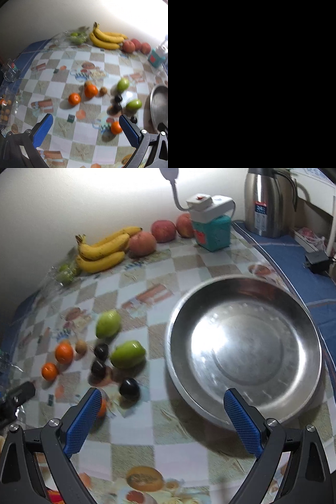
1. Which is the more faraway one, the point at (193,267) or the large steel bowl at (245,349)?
Between the point at (193,267) and the large steel bowl at (245,349), the more distant from the lens is the point at (193,267).
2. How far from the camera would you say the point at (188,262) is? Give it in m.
The point at (188,262) has a depth from the camera of 0.333 metres.
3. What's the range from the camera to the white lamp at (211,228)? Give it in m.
The white lamp at (211,228) appears at a camera distance of 0.286 metres.
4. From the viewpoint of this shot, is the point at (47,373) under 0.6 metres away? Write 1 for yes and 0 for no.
1
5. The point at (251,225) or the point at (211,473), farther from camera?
Seen from the camera, of the point at (251,225) and the point at (211,473) the further one is the point at (251,225).
